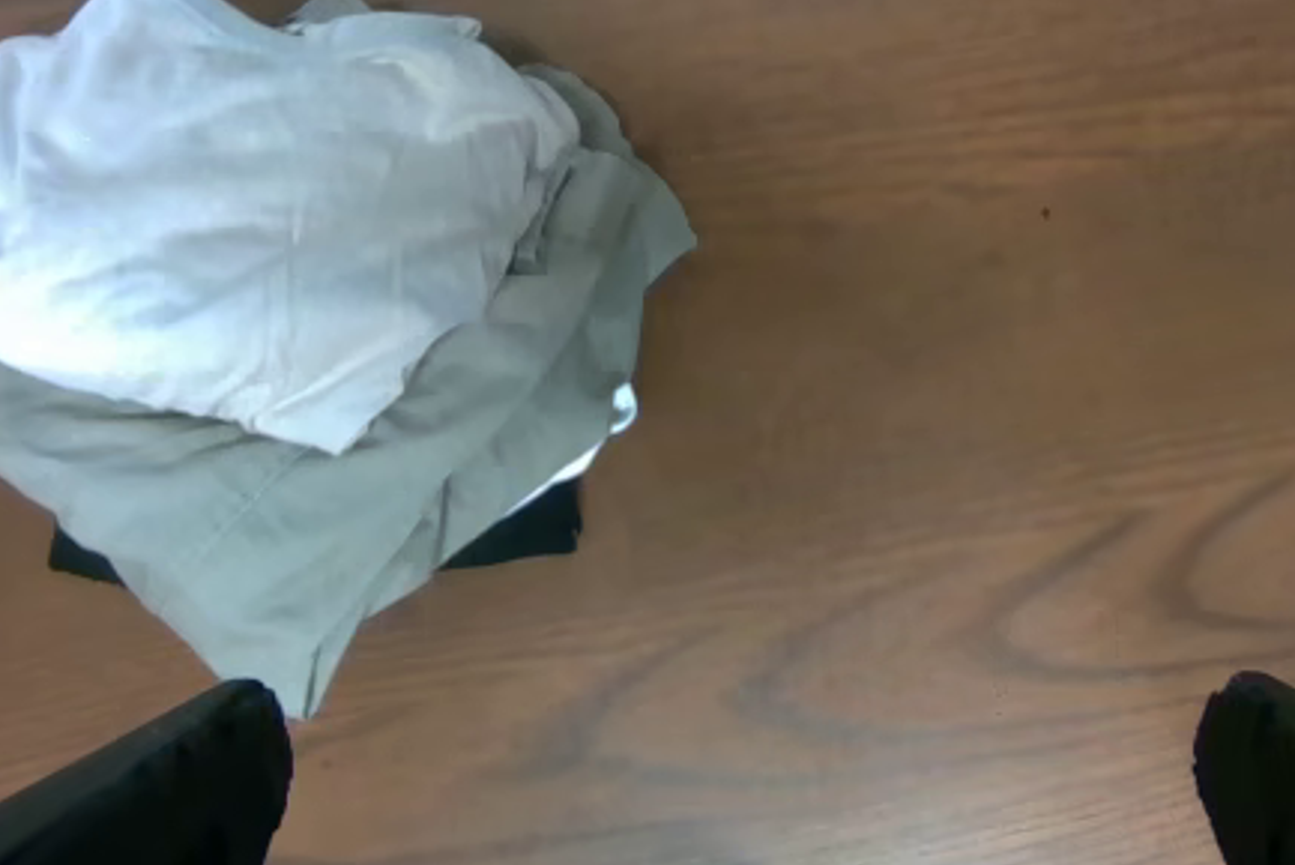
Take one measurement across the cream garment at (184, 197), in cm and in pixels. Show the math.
True size ≈ 15.2 cm
Opposite edges: (136, 401), (230, 11)
Size in the image = √((230 − 136)² + (401 − 11)²) = 401 px
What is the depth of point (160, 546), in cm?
33.3
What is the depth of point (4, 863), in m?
0.060
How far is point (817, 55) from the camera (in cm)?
54.5
